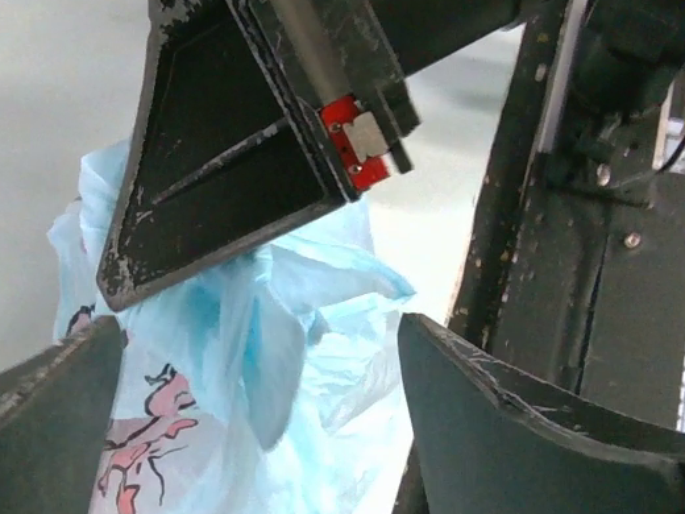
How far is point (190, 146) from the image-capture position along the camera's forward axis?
5.80 inches

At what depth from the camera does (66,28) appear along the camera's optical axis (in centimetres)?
56.3

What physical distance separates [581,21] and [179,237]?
49.8 cm

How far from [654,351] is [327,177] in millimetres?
354

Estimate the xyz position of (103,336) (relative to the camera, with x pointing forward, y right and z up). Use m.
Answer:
(0.123, -0.055, -0.018)

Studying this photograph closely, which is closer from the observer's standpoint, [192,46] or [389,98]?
[389,98]

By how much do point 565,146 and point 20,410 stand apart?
45.9 cm

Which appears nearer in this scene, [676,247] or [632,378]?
[632,378]

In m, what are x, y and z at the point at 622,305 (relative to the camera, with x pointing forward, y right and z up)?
(0.422, 0.192, -0.033)

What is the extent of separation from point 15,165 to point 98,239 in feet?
1.365

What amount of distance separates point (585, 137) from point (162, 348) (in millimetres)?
406

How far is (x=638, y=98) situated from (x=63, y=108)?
1.616 feet

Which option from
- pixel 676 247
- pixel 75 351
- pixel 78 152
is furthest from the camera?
pixel 78 152

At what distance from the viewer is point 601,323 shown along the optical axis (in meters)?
0.417

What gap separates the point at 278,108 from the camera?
0.139 m

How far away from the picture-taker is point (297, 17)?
0.120 metres

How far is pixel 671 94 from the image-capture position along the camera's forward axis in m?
0.482

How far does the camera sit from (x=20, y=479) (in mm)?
80

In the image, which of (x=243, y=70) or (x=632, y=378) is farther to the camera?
(x=632, y=378)

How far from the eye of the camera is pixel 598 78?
452 millimetres

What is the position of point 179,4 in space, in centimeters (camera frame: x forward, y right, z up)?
(13.4, -4.0, 6.2)

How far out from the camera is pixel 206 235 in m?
0.150

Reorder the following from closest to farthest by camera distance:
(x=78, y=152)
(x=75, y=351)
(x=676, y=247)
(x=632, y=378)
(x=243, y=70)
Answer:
(x=75, y=351), (x=243, y=70), (x=632, y=378), (x=676, y=247), (x=78, y=152)
